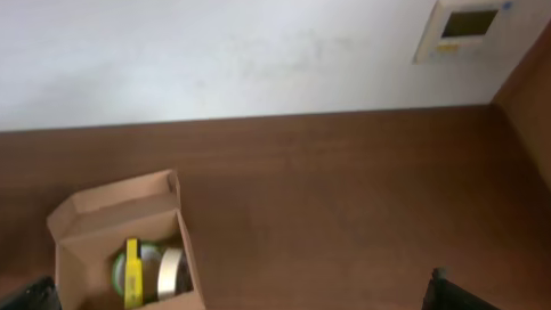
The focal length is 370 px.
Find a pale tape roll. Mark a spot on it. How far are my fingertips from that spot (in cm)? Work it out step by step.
Where the fingertips would meet: pixel (241, 295), depth ≈ 9.5 cm
Pale tape roll: pixel (175, 282), depth ≈ 53.3 cm
Ahead = object depth - fingertip depth = 53.3 - 9.5 = 43.8 cm
Right of the fingertips ≈ -9.6 cm
Down from the fingertips ≈ 14.2 cm
Total distance = √(ahead² + right² + down²) = √(43.8² + (-9.6)² + 14.2²) = 47.0 cm
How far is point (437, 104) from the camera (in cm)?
82.5
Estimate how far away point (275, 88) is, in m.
0.77
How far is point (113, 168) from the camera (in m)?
0.76
